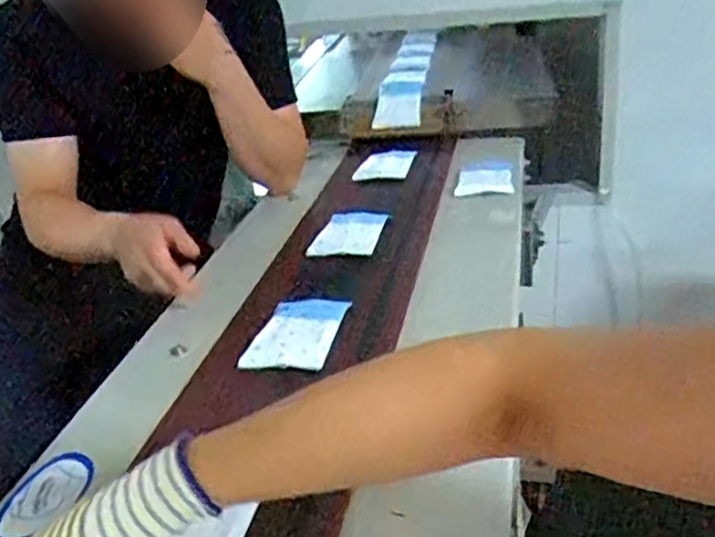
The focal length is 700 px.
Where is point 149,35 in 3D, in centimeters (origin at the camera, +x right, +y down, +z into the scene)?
(-30.0, -33.6, 100.4)

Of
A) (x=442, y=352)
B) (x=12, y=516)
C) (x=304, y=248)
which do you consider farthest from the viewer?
(x=304, y=248)

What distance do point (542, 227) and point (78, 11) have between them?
83.5cm

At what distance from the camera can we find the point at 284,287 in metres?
0.948

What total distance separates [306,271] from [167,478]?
569mm

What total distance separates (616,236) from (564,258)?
10.0 centimetres

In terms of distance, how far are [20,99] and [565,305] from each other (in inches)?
42.99

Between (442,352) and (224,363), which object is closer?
(442,352)

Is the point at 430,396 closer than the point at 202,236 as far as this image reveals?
Yes

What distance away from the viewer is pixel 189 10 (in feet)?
3.127

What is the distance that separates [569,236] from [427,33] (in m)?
0.525

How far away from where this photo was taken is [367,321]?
97.0cm

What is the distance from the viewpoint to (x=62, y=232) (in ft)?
2.939

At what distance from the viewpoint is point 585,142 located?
3.939ft

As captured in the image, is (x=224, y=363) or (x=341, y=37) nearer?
(x=224, y=363)

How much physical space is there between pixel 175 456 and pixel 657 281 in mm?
1329

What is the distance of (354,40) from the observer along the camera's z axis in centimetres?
175.8

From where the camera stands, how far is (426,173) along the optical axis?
45.12 inches

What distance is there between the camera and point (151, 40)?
1012mm

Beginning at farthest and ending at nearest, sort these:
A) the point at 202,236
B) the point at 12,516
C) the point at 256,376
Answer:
the point at 202,236 > the point at 256,376 > the point at 12,516

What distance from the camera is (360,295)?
3.108ft

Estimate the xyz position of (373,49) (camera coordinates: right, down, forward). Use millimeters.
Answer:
(40, -541, 1726)

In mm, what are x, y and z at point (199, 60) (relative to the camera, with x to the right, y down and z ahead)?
(-215, -282, 945)
